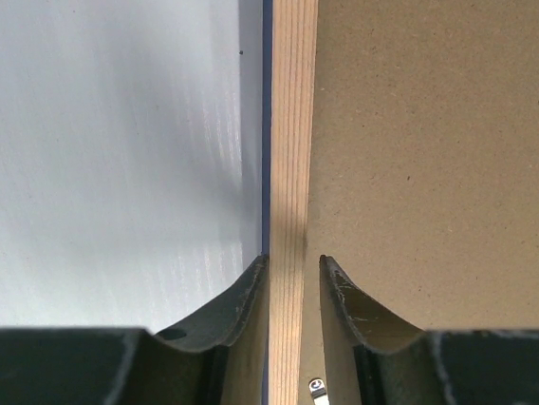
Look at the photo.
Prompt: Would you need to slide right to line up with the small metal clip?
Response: Yes.

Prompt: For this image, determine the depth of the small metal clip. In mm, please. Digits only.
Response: 179

